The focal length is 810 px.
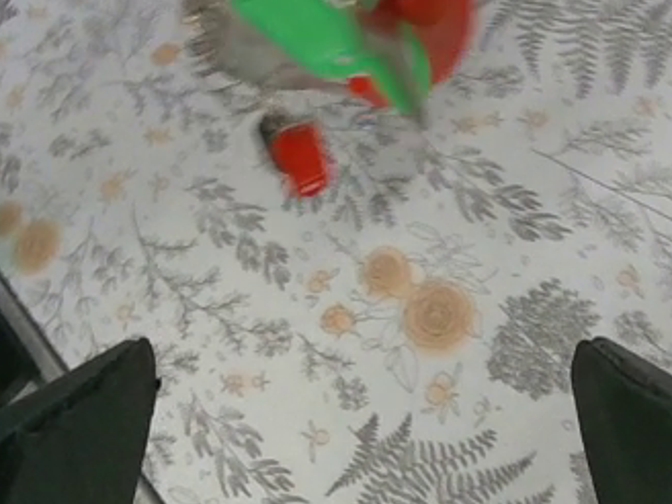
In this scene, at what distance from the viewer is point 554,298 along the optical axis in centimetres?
41.4

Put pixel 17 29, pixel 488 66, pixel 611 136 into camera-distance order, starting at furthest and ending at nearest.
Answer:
pixel 17 29
pixel 488 66
pixel 611 136

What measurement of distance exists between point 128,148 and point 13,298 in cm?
12.7

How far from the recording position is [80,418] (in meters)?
0.112

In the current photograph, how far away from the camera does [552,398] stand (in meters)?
0.396

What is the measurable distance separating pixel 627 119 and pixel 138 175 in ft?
1.033

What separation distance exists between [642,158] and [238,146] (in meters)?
0.249

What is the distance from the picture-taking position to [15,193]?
0.581 m

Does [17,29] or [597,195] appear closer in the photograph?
[597,195]

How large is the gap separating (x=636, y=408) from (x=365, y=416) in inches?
12.62

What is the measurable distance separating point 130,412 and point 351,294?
0.326m

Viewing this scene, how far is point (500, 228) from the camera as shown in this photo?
439 mm

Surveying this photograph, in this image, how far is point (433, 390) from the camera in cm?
41.9

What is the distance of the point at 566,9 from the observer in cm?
47.5

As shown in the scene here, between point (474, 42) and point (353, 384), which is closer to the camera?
point (353, 384)

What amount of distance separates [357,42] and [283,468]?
0.936 feet

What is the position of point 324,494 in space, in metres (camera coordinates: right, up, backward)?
(-0.006, -0.127, -0.420)

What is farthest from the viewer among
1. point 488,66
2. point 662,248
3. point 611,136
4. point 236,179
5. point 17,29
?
point 17,29

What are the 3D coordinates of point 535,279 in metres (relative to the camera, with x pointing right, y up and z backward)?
(0.106, -0.015, -0.421)

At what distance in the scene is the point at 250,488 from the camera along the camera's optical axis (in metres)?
0.436

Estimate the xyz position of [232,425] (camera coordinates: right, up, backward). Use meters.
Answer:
(-0.058, -0.097, -0.454)

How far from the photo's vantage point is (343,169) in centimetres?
49.0
